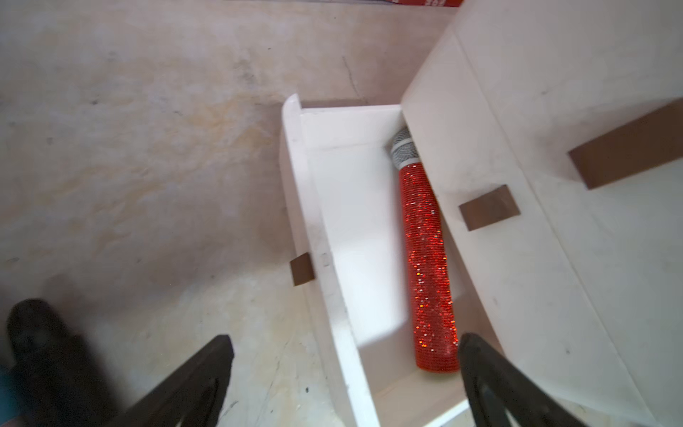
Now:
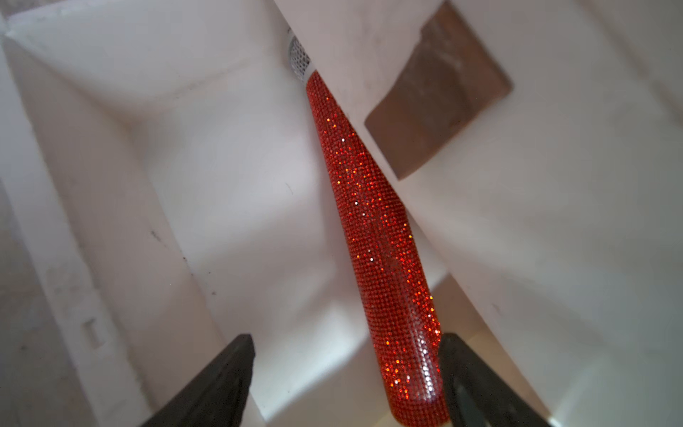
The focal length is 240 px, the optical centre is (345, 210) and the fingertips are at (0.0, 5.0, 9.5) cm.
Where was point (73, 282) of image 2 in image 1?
[318, 234]
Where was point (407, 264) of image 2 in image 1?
[441, 282]
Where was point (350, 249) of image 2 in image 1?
[410, 261]
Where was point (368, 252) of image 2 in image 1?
[422, 269]
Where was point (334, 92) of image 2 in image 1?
[434, 183]
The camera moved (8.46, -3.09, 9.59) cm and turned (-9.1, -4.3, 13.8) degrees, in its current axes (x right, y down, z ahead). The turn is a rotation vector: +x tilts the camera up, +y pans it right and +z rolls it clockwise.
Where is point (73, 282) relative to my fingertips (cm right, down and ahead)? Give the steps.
Match in image 1: (318, 234)
Lens distortion: small
Without the rotation = (318, 234) rotated by (9.1, 4.3, -13.8) degrees = (338, 200)
Shift in x = 338 - 73 = 265 px
Pixels from centre = 338 - 345 = -7 px
Depth = (focal length * move right - pixels from centre * move ahead) / shift = (240 * 8.46 - (-7) * 9.59) / 265 = (2030.4 - (-67.13)) / 265 = 2097.53 / 265 = 7.9 cm
Right of the camera: about -9.0 cm
Down from the camera: about 2.2 cm
From the fingertips = (right, down, depth) - fingertips = (-9.0, 2.2, 7.9) - (0.0, 5.0, 9.5) = (-9.0, -2.8, -1.6) cm
If I closed now, would that point be between the fingertips? no
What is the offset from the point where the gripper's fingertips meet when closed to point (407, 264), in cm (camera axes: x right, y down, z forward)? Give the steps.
Match in image 1: (441, 282)
Lens distortion: small
Without the rotation = (441, 282) rotated by (9.1, 4.3, -13.8) degrees = (470, 217)
Shift in x = 470 - 407 = 63 px
Pixels from centre = 470 - 345 = 125 px
Depth = (focal length * move right - pixels from centre * move ahead) / shift = (240 * 8.46 - 125 * 9.59) / 63 = (2030.4 - 1198.75) / 63 = 831.65 / 63 = 13.2 cm
Right of the camera: about 3.4 cm
Down from the camera: about 2.8 cm
From the fingertips = (right, down, depth) - fingertips = (3.4, 2.8, 13.2) - (0.0, 5.0, 9.5) = (3.4, -2.2, 3.7) cm
If I closed now, would that point be between the fingertips? no
